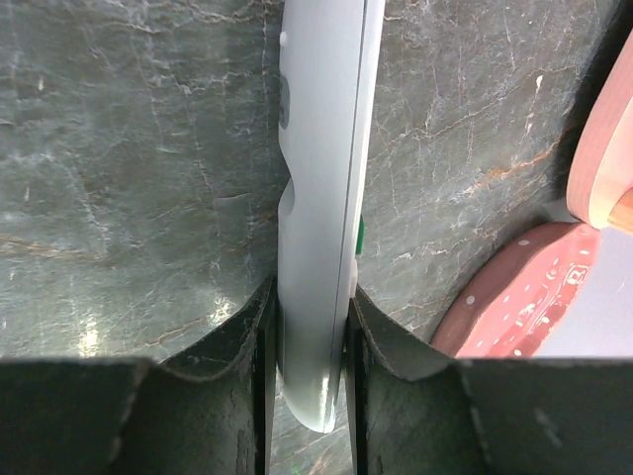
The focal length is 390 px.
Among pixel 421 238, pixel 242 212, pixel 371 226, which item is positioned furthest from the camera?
pixel 421 238

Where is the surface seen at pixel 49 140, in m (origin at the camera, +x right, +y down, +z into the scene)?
(-0.061, -0.022, 0.087)

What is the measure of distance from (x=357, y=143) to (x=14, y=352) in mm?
110

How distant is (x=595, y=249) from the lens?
1.046 feet

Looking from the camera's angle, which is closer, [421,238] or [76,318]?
[76,318]

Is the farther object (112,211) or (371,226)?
(371,226)

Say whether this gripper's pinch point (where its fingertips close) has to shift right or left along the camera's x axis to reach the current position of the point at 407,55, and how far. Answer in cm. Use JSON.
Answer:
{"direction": "right", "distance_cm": 3.5}

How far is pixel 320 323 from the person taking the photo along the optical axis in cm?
10.7

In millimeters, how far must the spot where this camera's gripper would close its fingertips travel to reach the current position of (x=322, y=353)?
40

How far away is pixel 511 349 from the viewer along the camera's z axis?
37.6 cm

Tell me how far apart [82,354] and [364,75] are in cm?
11.6

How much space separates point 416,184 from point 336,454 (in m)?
0.216

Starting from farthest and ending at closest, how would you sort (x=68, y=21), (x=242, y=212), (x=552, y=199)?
(x=552, y=199) > (x=242, y=212) > (x=68, y=21)

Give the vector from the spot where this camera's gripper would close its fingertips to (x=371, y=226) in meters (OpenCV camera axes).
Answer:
(0.027, -0.024, 0.022)

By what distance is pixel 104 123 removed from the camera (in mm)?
92

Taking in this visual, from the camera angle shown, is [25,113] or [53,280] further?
[53,280]

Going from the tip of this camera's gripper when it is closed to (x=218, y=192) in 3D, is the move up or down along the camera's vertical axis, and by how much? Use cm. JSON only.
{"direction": "up", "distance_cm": 3.2}

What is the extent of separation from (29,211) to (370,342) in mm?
87

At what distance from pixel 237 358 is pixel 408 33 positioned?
4.63 inches

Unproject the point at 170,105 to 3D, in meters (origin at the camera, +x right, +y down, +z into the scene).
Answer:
(-0.037, -0.034, 0.099)

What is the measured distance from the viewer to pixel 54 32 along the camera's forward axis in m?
0.079

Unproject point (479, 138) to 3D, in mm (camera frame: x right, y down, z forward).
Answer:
(79, -48, 185)

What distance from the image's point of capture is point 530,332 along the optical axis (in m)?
0.376

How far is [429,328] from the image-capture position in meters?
0.264

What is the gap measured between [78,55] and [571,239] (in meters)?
0.312

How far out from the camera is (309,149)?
3.43 inches

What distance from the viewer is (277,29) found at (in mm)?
104
